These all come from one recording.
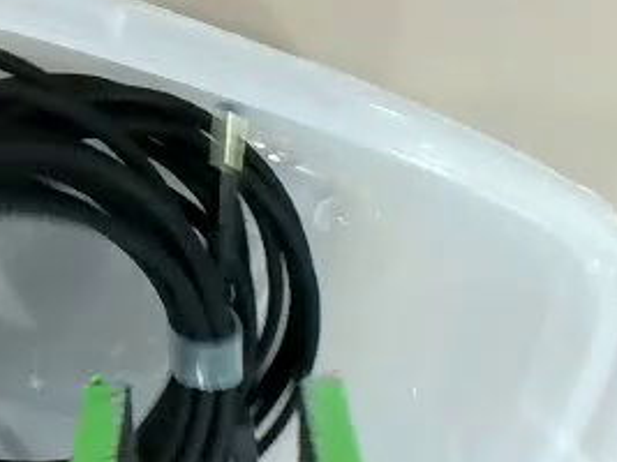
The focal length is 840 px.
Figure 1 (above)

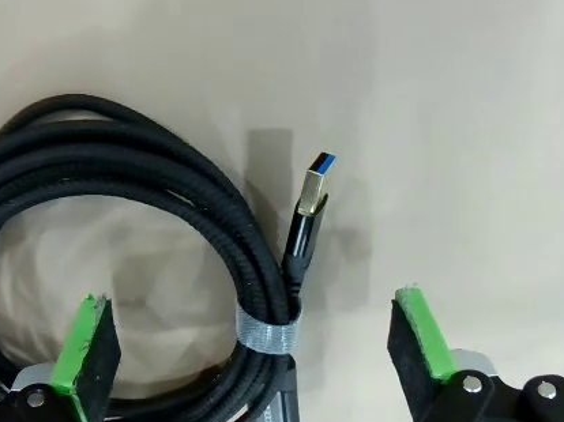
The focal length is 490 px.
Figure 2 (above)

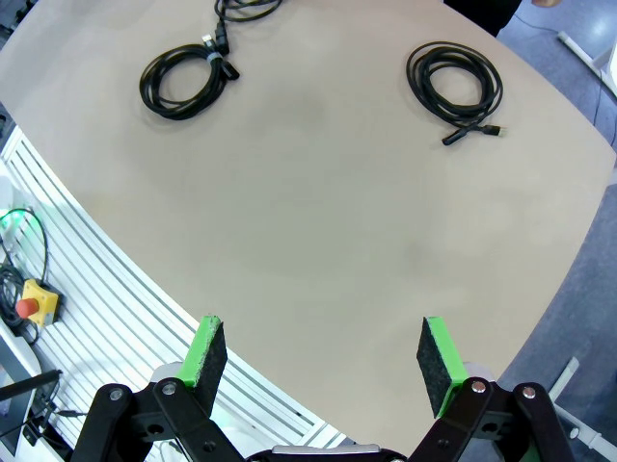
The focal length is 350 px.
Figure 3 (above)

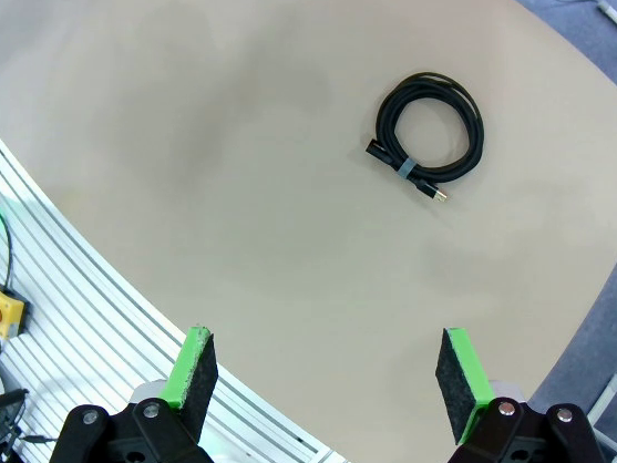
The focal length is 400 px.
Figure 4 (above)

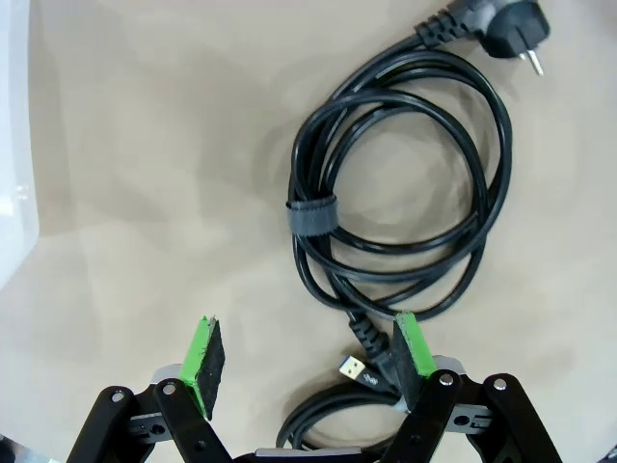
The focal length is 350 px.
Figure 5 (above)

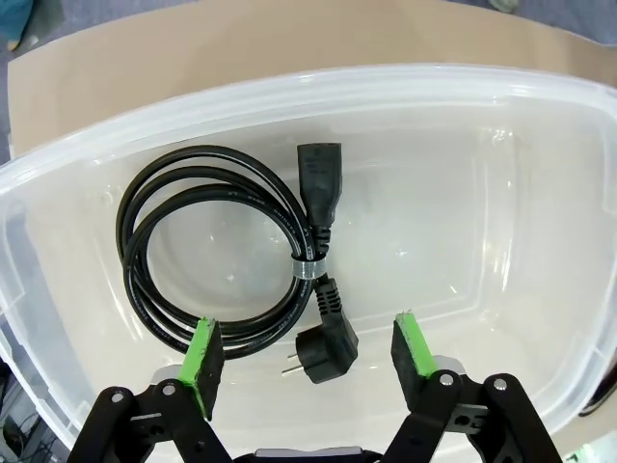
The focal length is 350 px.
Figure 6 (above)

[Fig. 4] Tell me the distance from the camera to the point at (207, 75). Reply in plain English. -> The estimated depth of the point at (207, 75) from the camera is 45.4 centimetres.
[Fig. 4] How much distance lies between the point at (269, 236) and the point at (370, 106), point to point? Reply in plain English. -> Taking depth into account, the point at (269, 236) and the point at (370, 106) are 18.4 centimetres apart.
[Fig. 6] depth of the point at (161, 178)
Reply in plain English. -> From where the picture was taken, the point at (161, 178) is about 18.4 centimetres away.
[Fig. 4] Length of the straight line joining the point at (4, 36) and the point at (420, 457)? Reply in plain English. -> The actual distance between the point at (4, 36) and the point at (420, 457) is close to 90.0 centimetres.
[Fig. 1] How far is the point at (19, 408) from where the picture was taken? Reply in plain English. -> The estimated depth of the point at (19, 408) from the camera is 23.7 centimetres.
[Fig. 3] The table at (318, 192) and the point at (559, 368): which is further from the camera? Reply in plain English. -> Checking the table at (318, 192) against the point at (559, 368), the farther from the camera turns out to be the point at (559, 368).
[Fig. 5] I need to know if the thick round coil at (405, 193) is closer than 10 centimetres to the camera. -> No.
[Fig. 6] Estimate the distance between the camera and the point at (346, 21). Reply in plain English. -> Judging by eye, the point at (346, 21) is 18.0 centimetres from the camera.
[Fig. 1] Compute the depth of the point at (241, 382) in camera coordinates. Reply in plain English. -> Seen from the camera, the point at (241, 382) lies at a depth of 18.9 centimetres.
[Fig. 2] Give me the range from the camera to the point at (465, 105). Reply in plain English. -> Relative to the camera, the point at (465, 105) sits at a depth of 14.6 centimetres.
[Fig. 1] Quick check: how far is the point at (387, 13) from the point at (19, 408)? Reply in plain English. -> The vector from the point at (387, 13) to the point at (19, 408) has a length of 16.0 centimetres.
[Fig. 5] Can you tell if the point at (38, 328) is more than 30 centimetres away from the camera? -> No.
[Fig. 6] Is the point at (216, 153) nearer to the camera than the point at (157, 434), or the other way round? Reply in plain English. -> Measured from the camera, the closer of the point at (157, 434) and the point at (216, 153) is the point at (157, 434).
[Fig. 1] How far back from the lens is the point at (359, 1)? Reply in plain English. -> Seen from the camera, the point at (359, 1) lies at a depth of 23.5 centimetres.
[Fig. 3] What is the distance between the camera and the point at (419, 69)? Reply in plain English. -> The point at (419, 69) has a depth from the camera of 41.8 centimetres.
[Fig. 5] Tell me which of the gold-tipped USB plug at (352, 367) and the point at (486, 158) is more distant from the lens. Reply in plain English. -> Measured from the camera, the farther of the gold-tipped USB plug at (352, 367) and the point at (486, 158) is the gold-tipped USB plug at (352, 367).
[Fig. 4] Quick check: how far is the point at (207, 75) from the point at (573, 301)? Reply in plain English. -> The vector from the point at (207, 75) to the point at (573, 301) has a length of 51.4 centimetres.
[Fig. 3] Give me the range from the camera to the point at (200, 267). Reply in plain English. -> The depth of the point at (200, 267) is 43.6 centimetres.
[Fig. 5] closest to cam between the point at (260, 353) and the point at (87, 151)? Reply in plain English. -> Checking the point at (260, 353) against the point at (87, 151), the one with less depth is the point at (87, 151).
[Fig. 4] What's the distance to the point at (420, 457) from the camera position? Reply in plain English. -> The camera sees the point at (420, 457) at a depth of 40.1 centimetres.
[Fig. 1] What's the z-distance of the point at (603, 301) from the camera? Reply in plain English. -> The distance between the lens and the point at (603, 301) is 15.5 centimetres.
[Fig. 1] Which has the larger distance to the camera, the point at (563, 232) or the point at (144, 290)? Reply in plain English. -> When the point at (563, 232) and the point at (144, 290) are compared by camera distance, the farther is the point at (144, 290).
